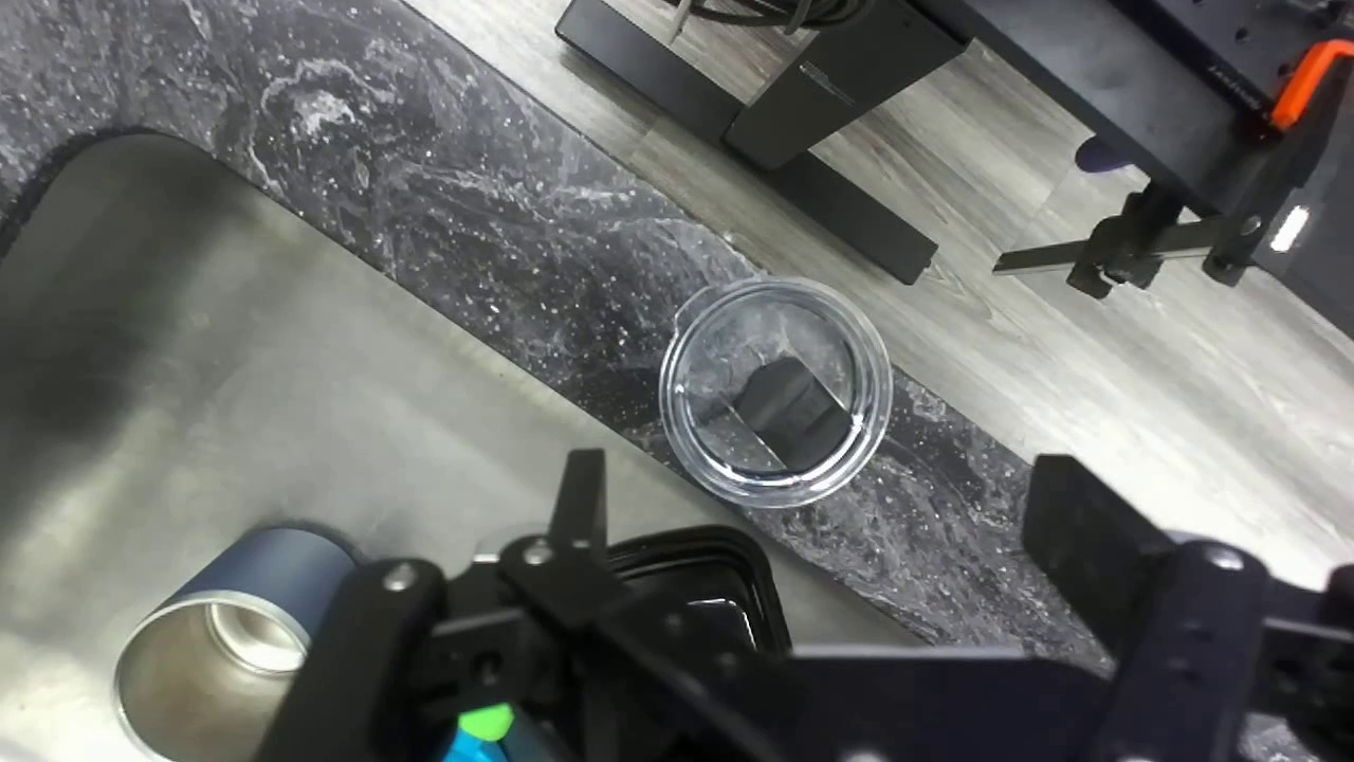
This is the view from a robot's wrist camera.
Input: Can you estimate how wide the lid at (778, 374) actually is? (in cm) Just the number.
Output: 8.7
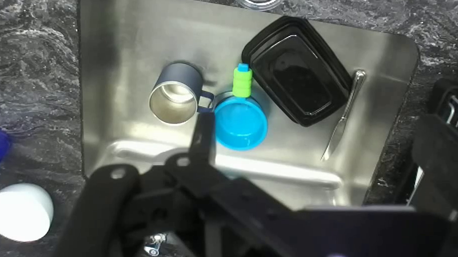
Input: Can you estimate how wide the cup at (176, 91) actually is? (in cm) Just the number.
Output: 11.0
